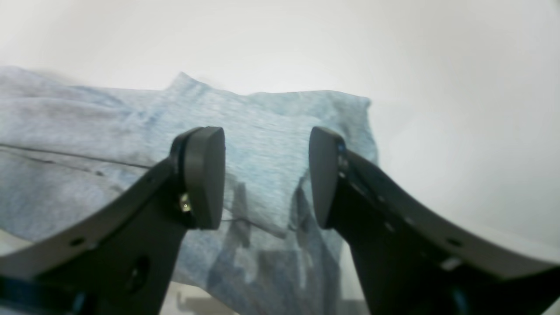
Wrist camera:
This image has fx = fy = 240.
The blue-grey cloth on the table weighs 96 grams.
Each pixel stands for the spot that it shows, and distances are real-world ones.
How far does the spot at (438, 159) sit from the spot at (544, 190)?
around 102 millimetres
I want to know how far the T-shirt @ (109, 131) is from the camera.
around 245 millimetres
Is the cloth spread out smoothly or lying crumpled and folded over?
crumpled and folded over
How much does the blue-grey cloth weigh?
96 grams
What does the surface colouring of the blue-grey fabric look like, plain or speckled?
finely speckled, heathered
please estimate depth for the spot at (60, 169)
around 258 millimetres
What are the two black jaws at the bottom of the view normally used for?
gripping and picking things up
What is the depth value of the spot at (544, 190)?
around 224 millimetres
